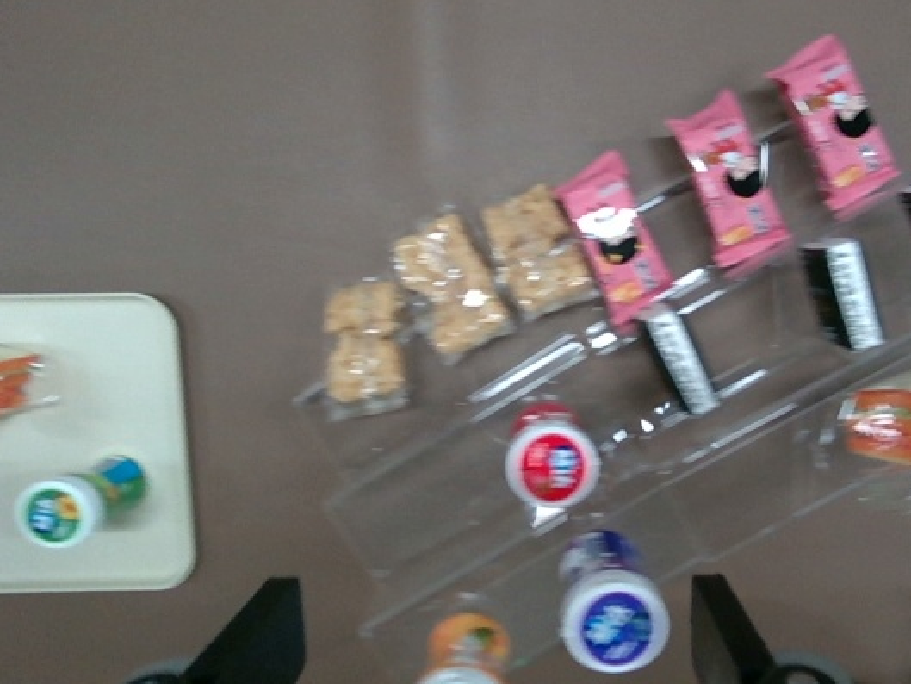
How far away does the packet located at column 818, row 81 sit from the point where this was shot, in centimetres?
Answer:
Looks like 50.2 cm.
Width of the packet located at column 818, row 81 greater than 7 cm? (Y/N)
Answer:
N
